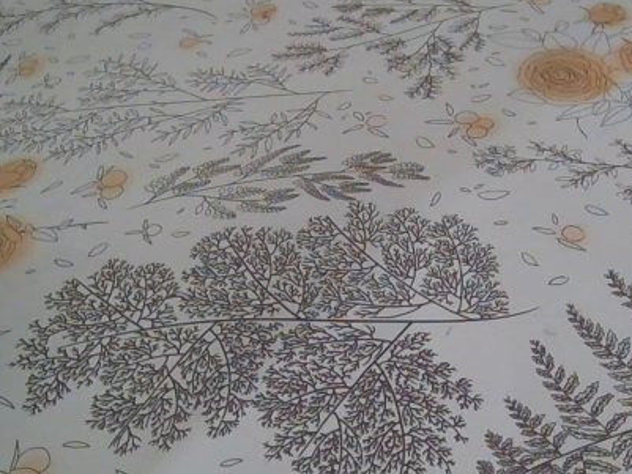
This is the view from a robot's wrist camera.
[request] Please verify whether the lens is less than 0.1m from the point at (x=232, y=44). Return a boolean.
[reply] false
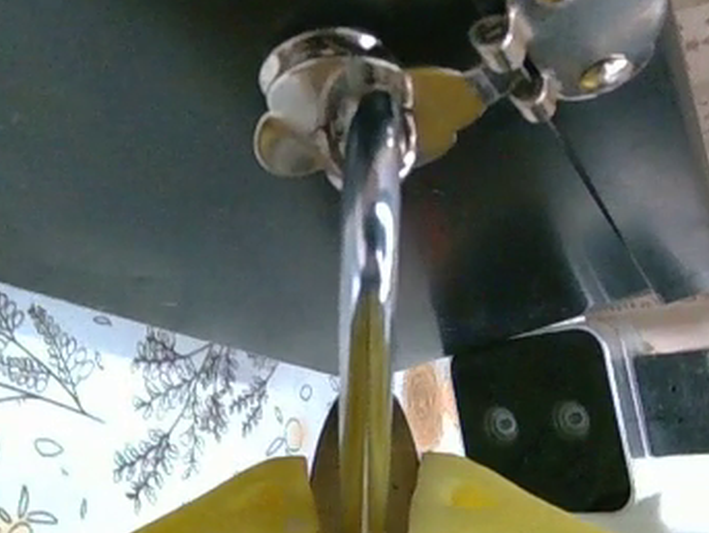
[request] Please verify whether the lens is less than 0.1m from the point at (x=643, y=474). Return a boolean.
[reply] false
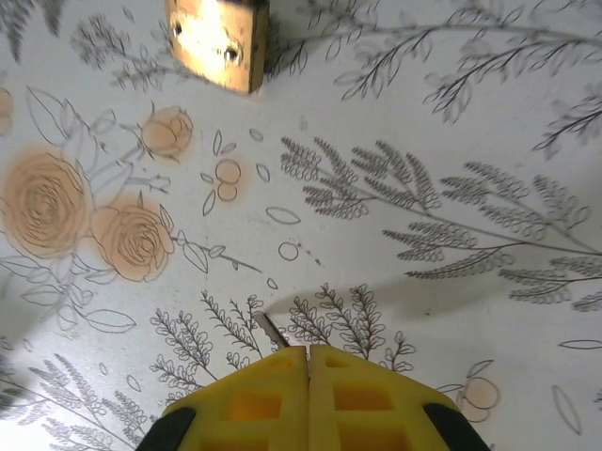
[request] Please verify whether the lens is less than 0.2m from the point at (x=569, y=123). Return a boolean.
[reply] true
